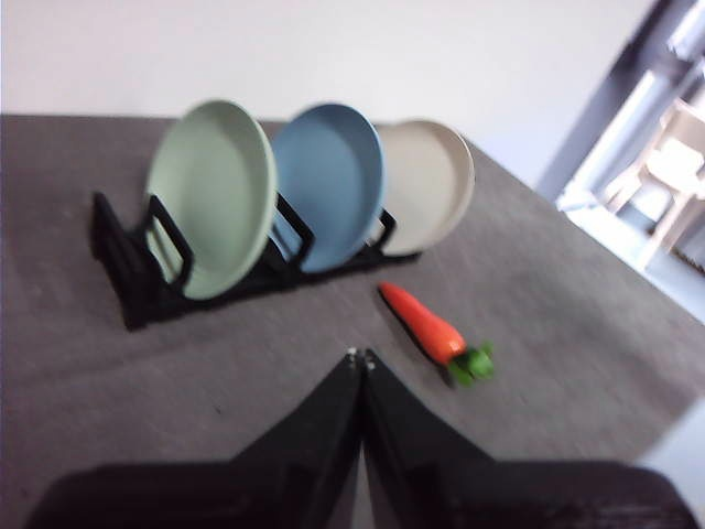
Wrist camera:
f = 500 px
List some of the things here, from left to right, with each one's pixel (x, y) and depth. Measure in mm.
1. black dish rack: [138, 282], 450 mm
2. green plate: [214, 171], 522 mm
3. blue plate: [329, 159], 600 mm
4. beige plate: [431, 170], 695 mm
5. orange carrot: [441, 341], 565 mm

